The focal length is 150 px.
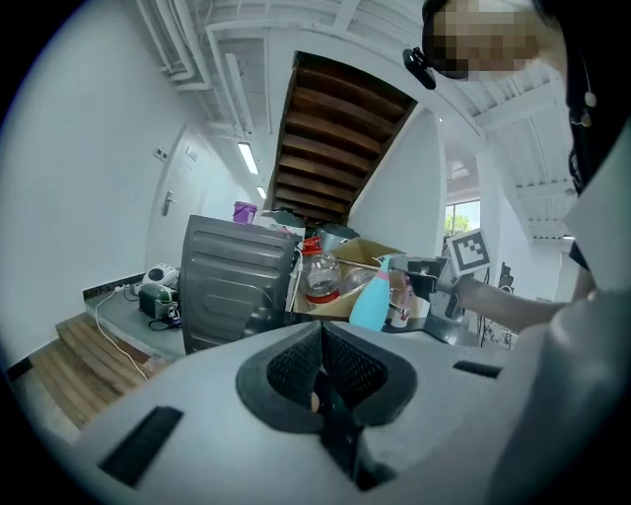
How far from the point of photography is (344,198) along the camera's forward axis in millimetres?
2128

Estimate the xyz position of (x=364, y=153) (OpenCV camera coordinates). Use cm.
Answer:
(58.1, -119.5, 159.7)

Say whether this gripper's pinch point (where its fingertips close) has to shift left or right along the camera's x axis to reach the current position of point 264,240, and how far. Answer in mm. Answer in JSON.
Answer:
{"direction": "left", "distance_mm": 228}

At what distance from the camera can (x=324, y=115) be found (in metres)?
1.263

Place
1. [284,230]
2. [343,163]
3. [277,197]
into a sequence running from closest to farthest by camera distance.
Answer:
[284,230], [343,163], [277,197]

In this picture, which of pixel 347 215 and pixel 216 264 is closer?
pixel 216 264

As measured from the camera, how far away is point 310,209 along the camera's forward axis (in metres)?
2.416

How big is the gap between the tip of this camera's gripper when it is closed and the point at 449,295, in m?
0.234

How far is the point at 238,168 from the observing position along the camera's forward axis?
116.44 inches

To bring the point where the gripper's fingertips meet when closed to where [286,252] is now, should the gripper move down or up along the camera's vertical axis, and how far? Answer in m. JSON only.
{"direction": "up", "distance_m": 0.046}

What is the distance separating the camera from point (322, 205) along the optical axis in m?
2.291

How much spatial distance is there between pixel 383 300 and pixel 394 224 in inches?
52.16

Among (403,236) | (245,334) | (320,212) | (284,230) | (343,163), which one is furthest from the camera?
(320,212)

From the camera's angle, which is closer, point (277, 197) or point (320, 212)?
point (277, 197)

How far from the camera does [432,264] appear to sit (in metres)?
0.234

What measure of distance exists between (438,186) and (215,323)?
5.564 ft

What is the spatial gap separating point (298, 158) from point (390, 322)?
196.6cm

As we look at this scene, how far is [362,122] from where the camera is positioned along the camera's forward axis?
49.50 inches

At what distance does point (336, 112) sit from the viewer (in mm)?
1195

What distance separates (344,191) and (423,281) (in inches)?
82.45

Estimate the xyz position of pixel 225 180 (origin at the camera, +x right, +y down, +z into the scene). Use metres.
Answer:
(-1.898, -1.439, 2.633)

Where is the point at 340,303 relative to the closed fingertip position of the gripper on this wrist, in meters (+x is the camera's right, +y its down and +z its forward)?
(0.084, 0.154, 0.450)

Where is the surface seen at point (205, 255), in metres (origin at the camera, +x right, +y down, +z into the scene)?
(-0.481, 0.024, 0.554)

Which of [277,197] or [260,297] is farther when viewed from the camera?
[277,197]

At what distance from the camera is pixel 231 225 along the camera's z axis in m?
0.571

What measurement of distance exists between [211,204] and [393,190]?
2997mm

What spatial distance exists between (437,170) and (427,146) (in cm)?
32.5
